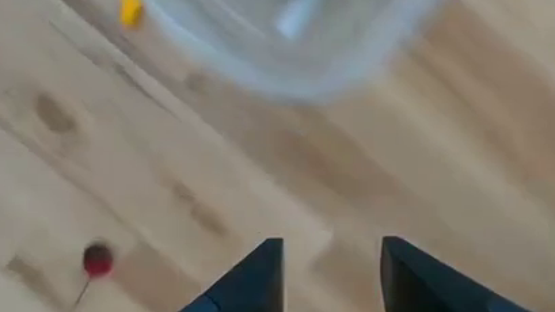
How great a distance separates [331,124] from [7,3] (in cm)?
23.1

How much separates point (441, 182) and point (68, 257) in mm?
267

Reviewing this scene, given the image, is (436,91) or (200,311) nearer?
(200,311)

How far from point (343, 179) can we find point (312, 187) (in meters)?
0.02

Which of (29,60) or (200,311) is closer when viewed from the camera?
(200,311)

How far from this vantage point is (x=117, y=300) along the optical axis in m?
0.32

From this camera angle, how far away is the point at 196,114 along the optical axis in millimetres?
302

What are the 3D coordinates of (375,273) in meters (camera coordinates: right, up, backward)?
(0.068, -0.082, -0.301)

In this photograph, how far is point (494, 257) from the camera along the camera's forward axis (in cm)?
29.5

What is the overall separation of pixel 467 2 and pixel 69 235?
0.31m

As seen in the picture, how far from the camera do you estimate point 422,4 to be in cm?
28.7

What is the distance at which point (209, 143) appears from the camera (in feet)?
0.99

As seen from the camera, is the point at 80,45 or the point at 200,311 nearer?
the point at 200,311

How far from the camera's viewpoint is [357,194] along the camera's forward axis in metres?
0.30

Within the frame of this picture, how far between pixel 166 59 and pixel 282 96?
0.08 metres

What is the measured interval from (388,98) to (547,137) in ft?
0.36

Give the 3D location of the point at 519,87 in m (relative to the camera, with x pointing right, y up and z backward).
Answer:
(0.159, 0.045, -0.287)

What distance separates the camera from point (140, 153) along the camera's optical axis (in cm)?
30.7

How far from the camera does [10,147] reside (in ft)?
1.02

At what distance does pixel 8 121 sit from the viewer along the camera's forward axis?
0.31 meters

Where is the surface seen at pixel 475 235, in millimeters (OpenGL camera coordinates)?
(136, -55, -295)
